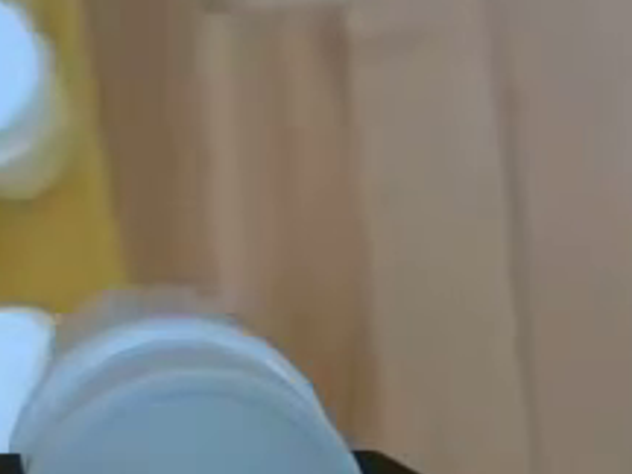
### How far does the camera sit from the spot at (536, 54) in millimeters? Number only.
317

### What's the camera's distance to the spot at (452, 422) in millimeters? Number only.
296

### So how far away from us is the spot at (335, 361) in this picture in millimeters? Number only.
294

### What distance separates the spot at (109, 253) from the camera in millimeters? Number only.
289

